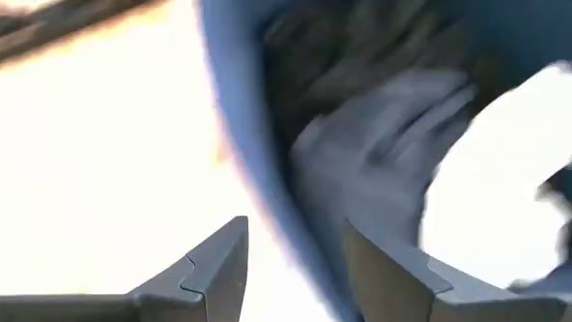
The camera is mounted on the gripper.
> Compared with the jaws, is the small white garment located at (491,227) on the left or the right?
It's right for the small white garment.
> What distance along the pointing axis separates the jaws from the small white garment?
109 mm along the approach axis.
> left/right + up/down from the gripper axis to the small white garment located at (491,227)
It's 157 mm right and 63 mm down.
